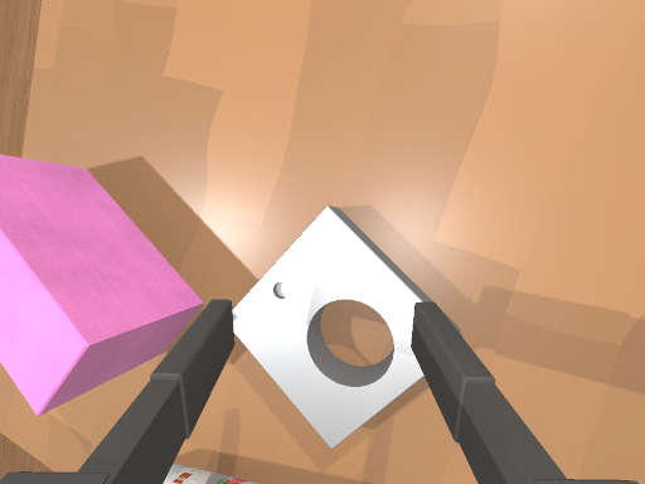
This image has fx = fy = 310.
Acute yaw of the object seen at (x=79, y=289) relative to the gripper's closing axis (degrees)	42
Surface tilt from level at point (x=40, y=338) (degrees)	0
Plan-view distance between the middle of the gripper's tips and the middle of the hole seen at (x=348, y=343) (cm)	1.6
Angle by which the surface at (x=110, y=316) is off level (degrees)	90
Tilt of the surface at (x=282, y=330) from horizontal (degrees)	0
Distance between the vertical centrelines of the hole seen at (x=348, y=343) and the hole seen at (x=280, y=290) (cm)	3.9
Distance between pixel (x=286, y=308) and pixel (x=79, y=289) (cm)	9.1
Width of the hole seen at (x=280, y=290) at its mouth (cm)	0.8
